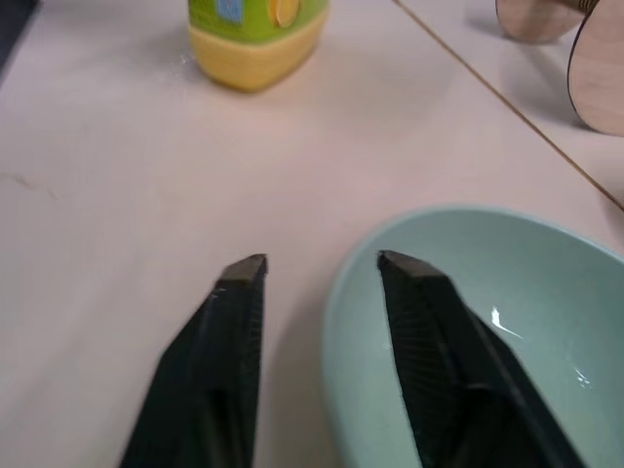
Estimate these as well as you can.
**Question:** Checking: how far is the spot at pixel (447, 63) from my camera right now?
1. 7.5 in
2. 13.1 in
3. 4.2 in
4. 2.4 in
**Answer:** 2. 13.1 in

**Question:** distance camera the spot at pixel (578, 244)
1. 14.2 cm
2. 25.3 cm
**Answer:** 1. 14.2 cm

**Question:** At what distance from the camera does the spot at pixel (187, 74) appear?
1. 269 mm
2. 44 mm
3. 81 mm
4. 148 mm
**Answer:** 1. 269 mm

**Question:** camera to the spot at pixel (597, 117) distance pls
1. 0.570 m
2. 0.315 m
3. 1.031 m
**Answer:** 2. 0.315 m

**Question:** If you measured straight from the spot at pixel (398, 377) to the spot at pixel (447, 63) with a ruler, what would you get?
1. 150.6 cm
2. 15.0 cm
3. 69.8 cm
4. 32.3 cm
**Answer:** 4. 32.3 cm

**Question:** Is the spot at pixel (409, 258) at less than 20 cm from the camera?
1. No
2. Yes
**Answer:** 2. Yes

